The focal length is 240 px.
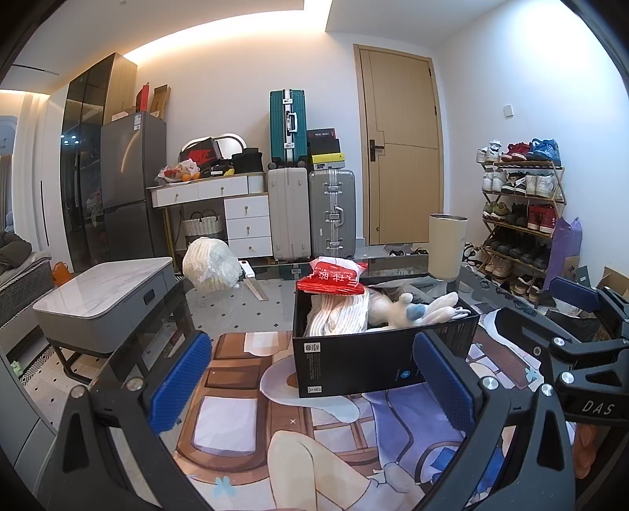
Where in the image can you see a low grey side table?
(102, 303)

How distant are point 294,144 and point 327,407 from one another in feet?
5.685

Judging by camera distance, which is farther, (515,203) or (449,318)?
(515,203)

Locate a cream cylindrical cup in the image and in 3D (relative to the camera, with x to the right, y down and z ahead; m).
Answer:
(446, 246), at (0.254, -0.028, 0.408)

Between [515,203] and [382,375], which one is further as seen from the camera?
[515,203]

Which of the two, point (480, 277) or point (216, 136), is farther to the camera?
point (216, 136)

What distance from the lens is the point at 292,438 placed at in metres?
0.156

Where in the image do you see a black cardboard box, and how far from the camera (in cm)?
(377, 360), 18.9 cm

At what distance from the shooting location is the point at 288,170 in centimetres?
163.0

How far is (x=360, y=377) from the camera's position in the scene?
194mm

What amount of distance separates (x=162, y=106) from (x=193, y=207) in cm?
114.0

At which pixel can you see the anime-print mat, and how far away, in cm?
(252,401), 19.5 cm

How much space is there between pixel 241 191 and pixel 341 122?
3.723ft

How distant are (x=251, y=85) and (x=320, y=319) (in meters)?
2.354

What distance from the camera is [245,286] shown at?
464 mm

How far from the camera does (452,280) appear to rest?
0.429 metres

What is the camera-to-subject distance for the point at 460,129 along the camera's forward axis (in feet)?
5.840

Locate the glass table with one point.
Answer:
(256,303)

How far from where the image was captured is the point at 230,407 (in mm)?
186

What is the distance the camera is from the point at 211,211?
6.079ft

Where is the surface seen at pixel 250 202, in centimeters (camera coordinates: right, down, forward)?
(-45.4, -43.0, 169.1)

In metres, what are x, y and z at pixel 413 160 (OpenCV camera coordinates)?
(1.005, -1.002, 2.122)
